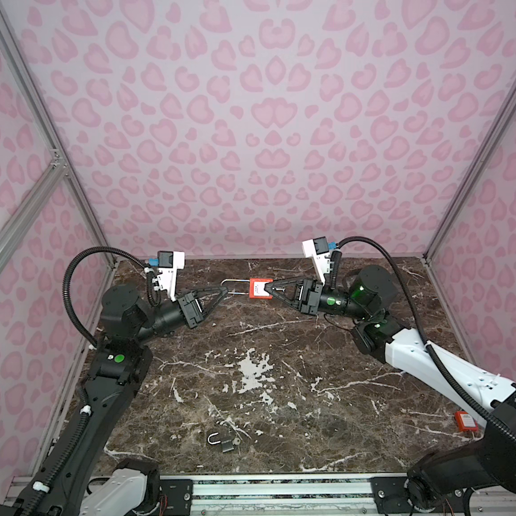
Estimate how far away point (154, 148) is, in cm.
95.9
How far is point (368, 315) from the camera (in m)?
0.591
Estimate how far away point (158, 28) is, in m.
0.755
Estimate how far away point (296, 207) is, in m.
1.113
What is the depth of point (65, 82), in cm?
82.0
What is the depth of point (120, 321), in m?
0.504
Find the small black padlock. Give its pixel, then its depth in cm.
(227, 446), 81.0 cm
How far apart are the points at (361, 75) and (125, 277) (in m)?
0.940
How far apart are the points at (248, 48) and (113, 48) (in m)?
0.315
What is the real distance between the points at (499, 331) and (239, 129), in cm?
92.1
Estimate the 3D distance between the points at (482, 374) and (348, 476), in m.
0.447
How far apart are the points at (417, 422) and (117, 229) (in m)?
1.089
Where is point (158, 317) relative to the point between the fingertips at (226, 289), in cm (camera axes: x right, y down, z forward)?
-11.6, 4.8, -6.4
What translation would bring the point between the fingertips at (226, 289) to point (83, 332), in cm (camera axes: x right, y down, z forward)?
-22.3, 6.8, -11.5
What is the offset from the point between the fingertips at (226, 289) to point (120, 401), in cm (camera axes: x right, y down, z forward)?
-14.8, 16.6, -15.4
